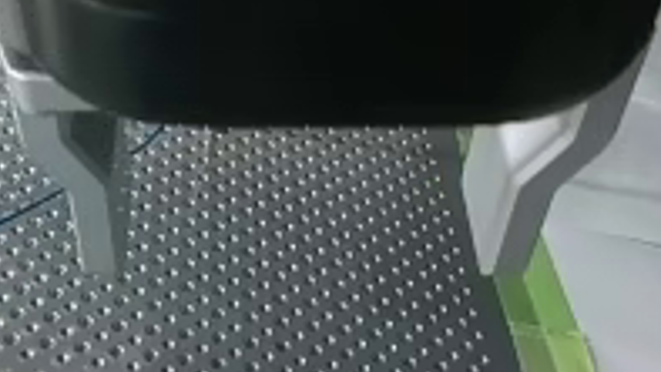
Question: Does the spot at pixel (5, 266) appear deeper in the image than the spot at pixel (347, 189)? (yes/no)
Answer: no

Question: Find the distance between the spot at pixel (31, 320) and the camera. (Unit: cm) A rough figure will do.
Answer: 58cm

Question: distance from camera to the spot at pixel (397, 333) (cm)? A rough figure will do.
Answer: 66cm

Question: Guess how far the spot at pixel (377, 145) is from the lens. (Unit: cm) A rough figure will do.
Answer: 81cm

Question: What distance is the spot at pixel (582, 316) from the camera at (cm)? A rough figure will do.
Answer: 72cm

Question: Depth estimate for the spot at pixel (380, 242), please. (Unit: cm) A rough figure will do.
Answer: 72cm

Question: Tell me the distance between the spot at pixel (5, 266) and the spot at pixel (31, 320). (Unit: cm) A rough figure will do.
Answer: 5cm

